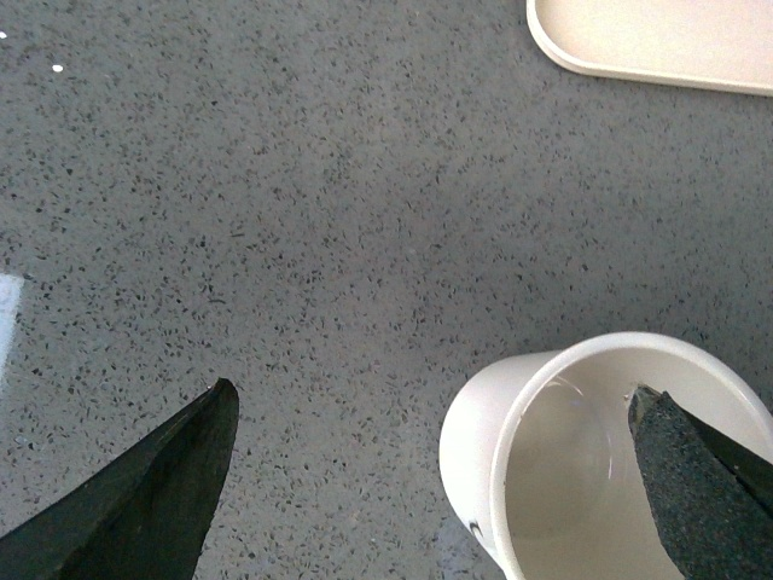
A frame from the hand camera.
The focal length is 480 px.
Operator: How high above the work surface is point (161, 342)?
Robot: Roughly 0.0 centimetres
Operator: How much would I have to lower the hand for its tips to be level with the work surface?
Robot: Roughly 11.5 centimetres
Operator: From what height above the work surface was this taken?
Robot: Roughly 21.7 centimetres
